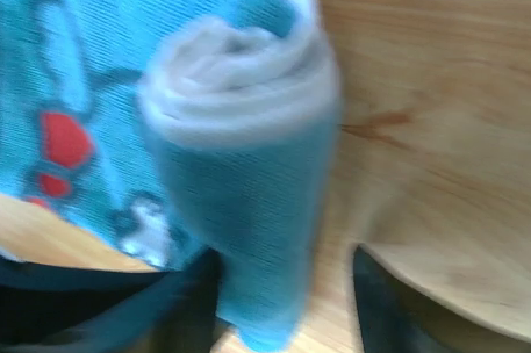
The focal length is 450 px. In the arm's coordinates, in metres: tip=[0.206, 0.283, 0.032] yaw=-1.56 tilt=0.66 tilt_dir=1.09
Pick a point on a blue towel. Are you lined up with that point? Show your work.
Blue towel: pixel (48, 15)
Going straight down, the gripper lands at: (286, 257)
Error right in the image ≈ -0.098 m
Error up in the image ≈ 0.067 m
Image right, in the arm's axes = (cos(yaw), sin(yaw)) = (cos(-1.56), sin(-1.56)) = (0.011, -1.000)
Image up, in the arm's axes = (-sin(yaw), cos(yaw)) = (1.000, 0.011)
Move = error right × image right + error up × image up = -0.098 × (0.011, -1.000) + 0.067 × (1.000, 0.011) = (0.066, 0.099) m
Goal = tip + move = (0.206, 0.283) + (0.066, 0.099) = (0.272, 0.382) m
Distance to move = √(0.066² + 0.099²) = 0.119 m
Lined up (within 0.02 m)? 0.119 ≥ 0.02, so no
